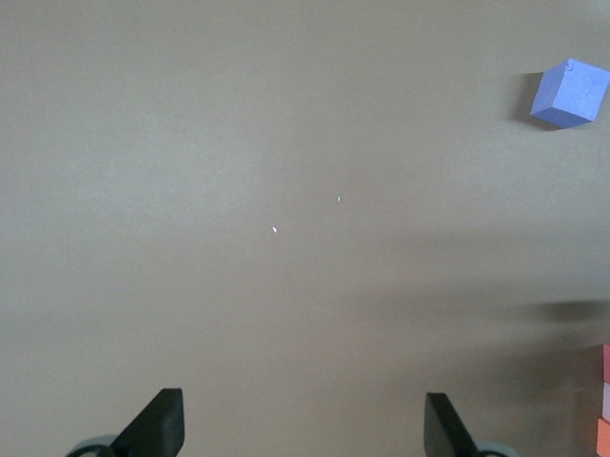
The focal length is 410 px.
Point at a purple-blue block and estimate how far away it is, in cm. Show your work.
Position in the image: (573, 87)
Edges: (541, 83), (599, 104)
Size in pixels = sqrt((599 - 541)**2 + (104 - 83)**2) = 62 px
Actual size ~ 7.9 cm
Distance from the camera = focal length * actual size / size in pixels = 410 * 7.9 / 62 = 52.2 cm
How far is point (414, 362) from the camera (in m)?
0.618
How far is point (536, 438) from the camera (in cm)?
64.2
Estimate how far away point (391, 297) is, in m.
0.603
